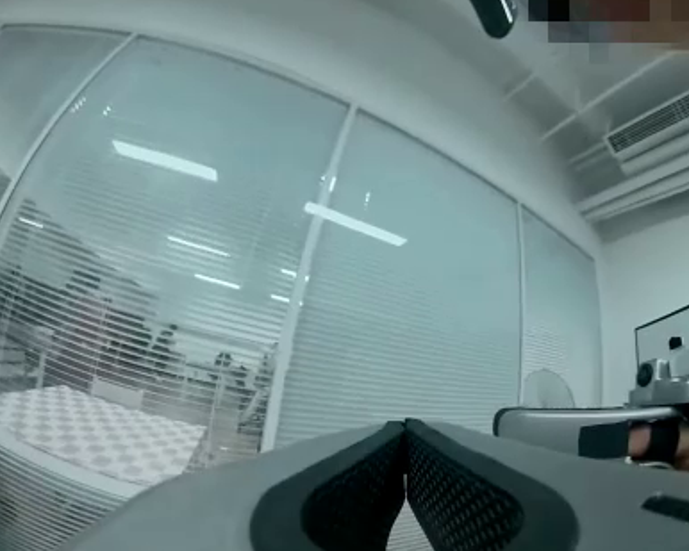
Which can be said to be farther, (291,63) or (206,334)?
(291,63)

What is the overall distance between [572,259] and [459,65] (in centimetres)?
156.8

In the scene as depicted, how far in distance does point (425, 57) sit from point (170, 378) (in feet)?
6.572

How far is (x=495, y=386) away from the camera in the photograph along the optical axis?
0.984 metres

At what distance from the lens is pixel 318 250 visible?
896 mm

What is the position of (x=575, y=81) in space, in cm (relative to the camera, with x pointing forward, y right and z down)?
(121.0, 150.4, -139.2)

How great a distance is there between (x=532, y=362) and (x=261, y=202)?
4.535ft

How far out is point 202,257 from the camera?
770 mm

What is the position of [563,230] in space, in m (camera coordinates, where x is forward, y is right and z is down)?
(1.444, 1.451, -0.326)

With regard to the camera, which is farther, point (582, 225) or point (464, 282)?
point (582, 225)

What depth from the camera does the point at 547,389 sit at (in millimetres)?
1077

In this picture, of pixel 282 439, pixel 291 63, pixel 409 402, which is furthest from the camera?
pixel 291 63

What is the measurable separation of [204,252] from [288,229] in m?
0.265

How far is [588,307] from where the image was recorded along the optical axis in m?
1.388

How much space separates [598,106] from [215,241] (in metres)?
2.540

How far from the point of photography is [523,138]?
1544mm

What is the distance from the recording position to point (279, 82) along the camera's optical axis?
99.3cm

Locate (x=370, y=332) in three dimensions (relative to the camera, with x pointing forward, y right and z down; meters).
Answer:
(0.879, 0.083, 0.190)

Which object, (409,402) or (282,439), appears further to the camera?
(409,402)

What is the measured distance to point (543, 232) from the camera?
136.9 cm

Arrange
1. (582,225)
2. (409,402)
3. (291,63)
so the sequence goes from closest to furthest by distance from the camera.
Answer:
(409,402) → (291,63) → (582,225)

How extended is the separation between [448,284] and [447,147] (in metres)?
0.713

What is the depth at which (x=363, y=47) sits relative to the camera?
120.4 centimetres
